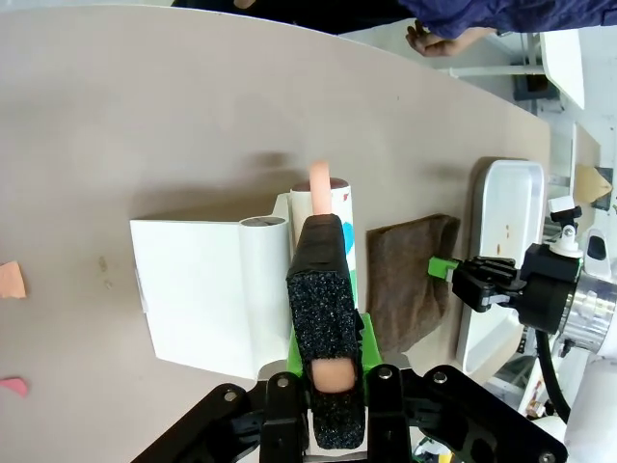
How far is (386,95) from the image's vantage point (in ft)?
1.039

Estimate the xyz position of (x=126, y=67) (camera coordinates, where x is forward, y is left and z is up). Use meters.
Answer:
(0.176, 0.118, 0.115)

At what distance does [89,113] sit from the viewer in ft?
0.556

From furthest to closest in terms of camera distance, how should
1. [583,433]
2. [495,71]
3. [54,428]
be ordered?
[495,71] > [583,433] > [54,428]

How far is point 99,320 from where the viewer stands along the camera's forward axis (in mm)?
201

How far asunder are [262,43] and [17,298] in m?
0.246

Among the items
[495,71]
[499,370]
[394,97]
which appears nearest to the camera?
[394,97]

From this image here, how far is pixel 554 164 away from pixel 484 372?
10.202 ft

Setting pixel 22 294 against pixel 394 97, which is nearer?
pixel 22 294

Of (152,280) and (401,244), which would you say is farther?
(401,244)

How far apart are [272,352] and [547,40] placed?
3.319 ft

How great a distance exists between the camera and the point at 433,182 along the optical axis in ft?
1.291

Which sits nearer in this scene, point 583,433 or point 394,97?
point 583,433

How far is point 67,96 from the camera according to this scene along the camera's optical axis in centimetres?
15.7

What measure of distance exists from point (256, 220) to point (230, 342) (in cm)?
8.0

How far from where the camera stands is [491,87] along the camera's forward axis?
2372mm

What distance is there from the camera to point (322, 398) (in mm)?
111

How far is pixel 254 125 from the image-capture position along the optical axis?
0.795ft

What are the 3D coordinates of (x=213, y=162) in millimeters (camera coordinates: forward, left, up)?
(229, 70, 61)

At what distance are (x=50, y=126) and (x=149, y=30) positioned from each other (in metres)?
0.088

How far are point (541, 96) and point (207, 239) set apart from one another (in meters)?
3.643

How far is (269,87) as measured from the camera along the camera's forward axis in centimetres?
24.1

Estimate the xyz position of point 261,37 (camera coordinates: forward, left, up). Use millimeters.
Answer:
(226, 40, 159)
